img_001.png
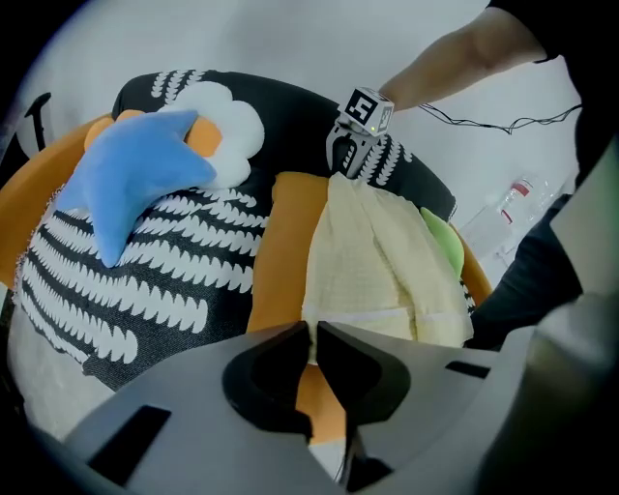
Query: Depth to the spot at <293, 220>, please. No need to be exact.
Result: ~0.20 meters
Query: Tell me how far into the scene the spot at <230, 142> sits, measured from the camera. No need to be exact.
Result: ~0.29 meters
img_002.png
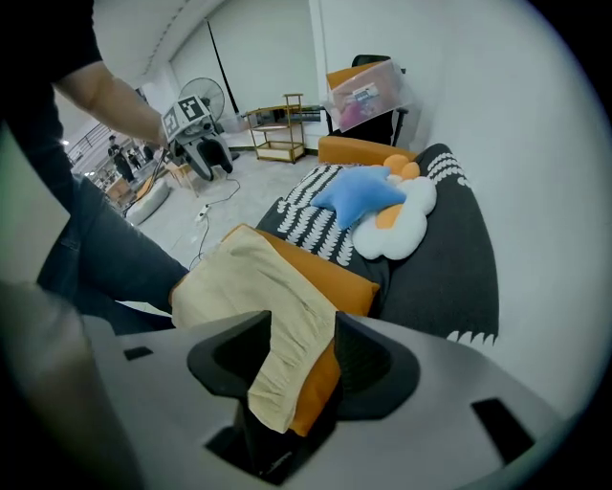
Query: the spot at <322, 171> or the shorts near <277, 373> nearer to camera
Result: The shorts near <277, 373>
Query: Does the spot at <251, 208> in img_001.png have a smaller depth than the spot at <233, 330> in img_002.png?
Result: No
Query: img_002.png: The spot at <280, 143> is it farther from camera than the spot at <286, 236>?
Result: Yes
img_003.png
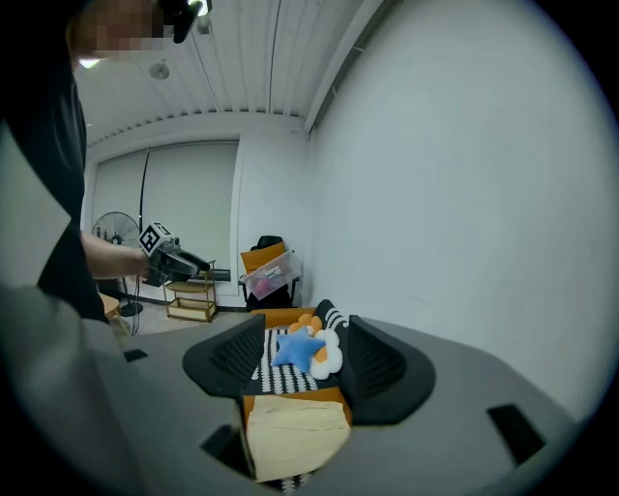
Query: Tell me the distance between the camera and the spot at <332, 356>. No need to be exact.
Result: ~0.75 meters
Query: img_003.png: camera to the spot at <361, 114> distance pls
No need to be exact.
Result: ~0.81 meters
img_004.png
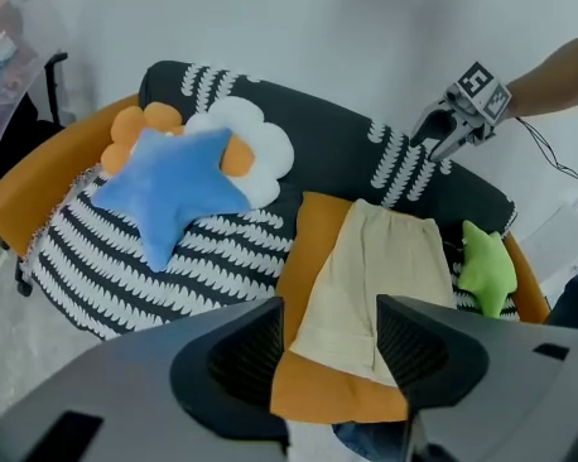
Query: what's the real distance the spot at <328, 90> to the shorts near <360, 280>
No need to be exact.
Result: ~0.52 meters
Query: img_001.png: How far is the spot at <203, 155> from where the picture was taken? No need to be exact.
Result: ~0.27 meters
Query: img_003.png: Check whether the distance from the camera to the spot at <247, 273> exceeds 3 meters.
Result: No
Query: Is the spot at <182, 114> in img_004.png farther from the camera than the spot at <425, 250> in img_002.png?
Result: Yes
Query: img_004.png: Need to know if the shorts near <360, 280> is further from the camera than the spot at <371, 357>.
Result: Yes
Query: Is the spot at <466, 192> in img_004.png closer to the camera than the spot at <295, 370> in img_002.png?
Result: No
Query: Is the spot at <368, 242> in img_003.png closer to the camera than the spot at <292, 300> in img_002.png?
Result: No
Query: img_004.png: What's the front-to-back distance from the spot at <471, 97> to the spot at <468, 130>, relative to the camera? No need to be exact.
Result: ~0.04 meters
